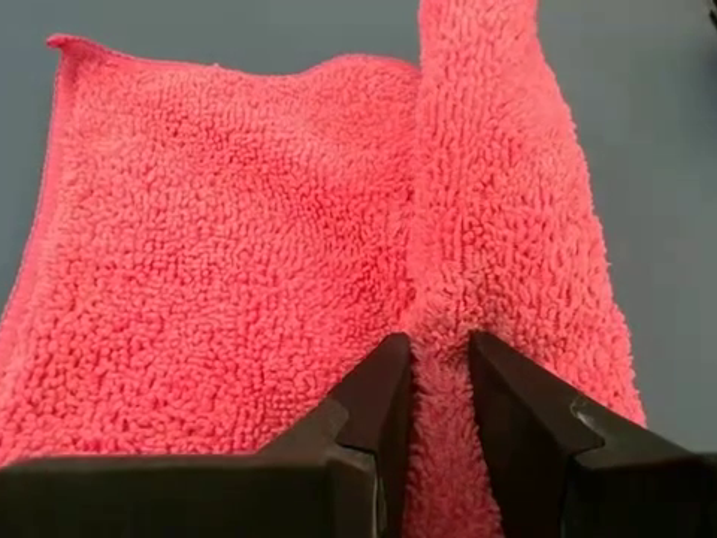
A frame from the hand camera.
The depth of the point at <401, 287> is 12.2 cm.
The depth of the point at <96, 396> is 10.9 cm.
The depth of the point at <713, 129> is 17.6 cm.
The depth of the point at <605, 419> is 6.4 cm.
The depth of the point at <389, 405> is 7.1 cm.
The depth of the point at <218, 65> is 17.4 cm.
